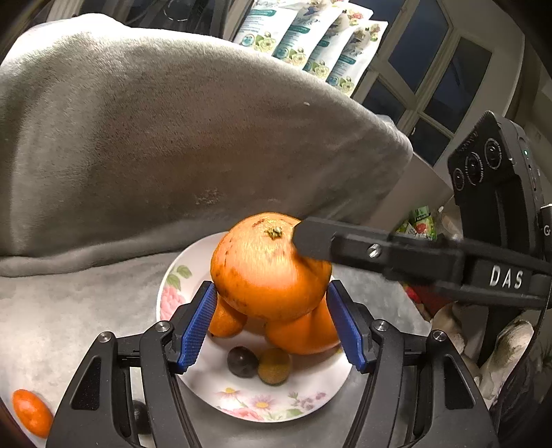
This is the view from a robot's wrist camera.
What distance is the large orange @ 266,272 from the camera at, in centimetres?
Roughly 9.7 cm from the viewpoint.

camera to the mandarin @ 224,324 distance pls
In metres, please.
Close to 0.141 m.

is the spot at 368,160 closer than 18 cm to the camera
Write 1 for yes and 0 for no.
0

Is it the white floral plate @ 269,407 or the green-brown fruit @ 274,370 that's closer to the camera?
The closer one is the white floral plate.

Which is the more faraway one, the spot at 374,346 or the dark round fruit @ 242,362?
The dark round fruit @ 242,362.

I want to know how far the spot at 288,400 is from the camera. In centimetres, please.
About 11.9 cm from the camera.

